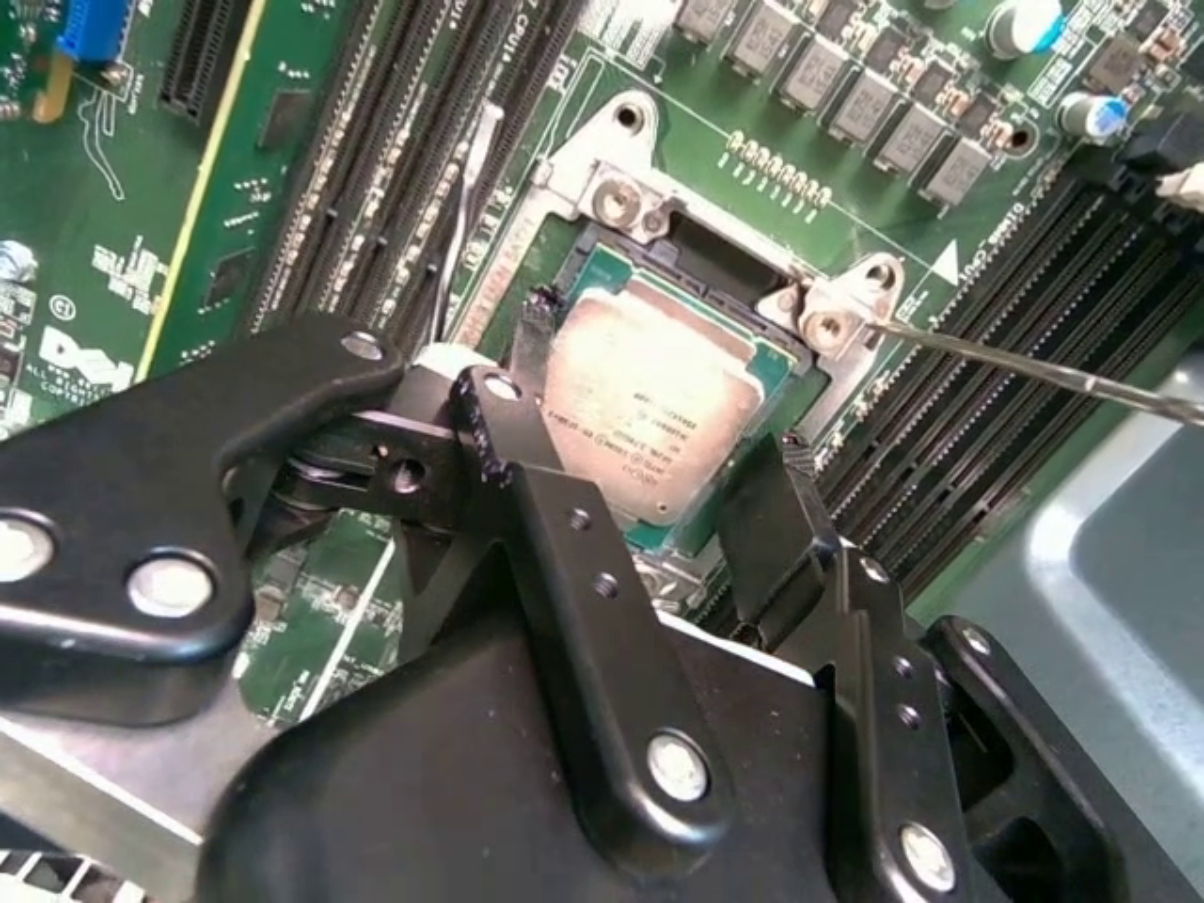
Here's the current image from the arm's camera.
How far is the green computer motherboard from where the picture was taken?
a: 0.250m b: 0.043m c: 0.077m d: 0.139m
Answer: d
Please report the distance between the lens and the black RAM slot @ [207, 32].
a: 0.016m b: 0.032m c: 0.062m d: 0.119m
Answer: d
